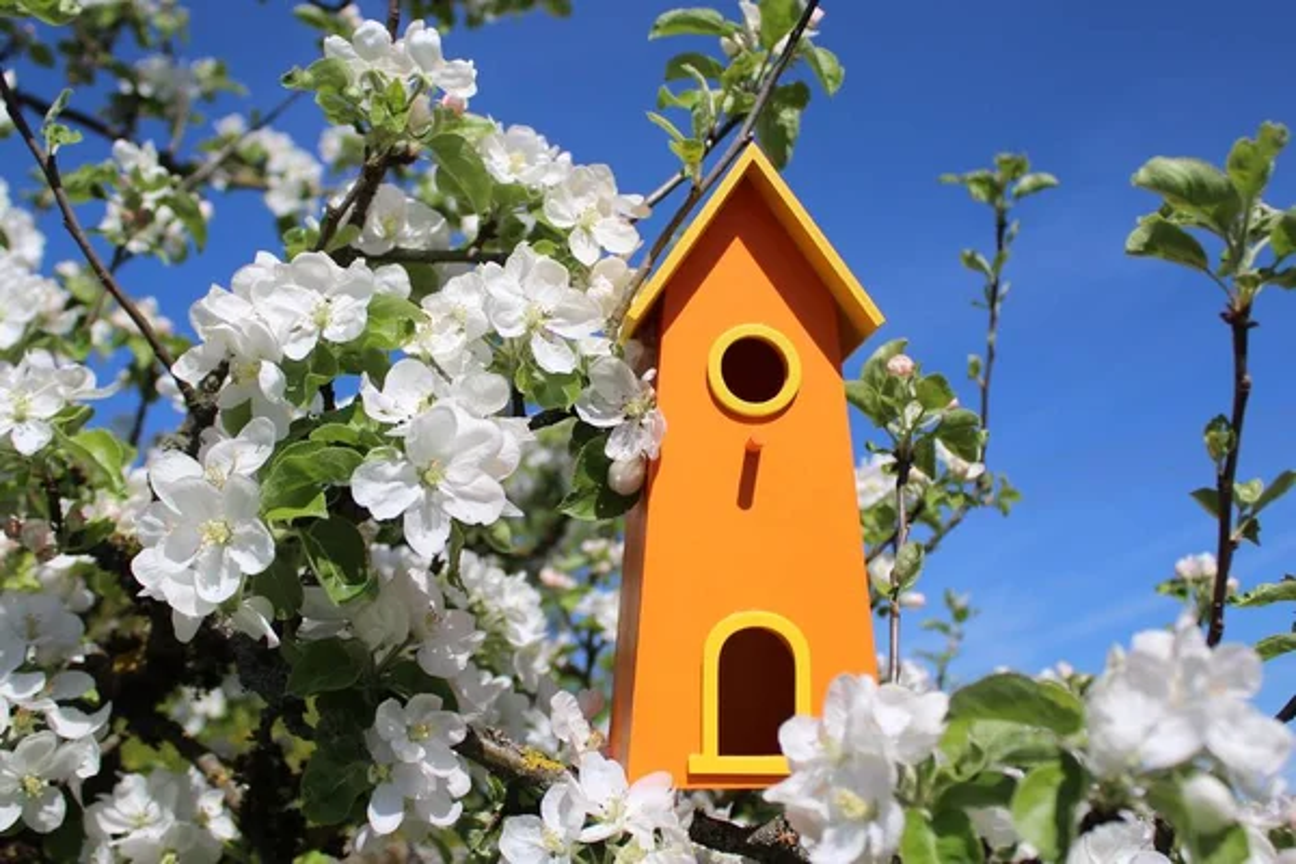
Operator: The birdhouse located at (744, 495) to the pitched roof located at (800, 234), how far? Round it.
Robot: Roughly 4 inches.
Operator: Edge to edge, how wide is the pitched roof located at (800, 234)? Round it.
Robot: Something like 3 inches.
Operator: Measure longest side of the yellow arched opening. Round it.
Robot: 2 inches.
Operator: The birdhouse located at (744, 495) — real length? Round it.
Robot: 8 inches.
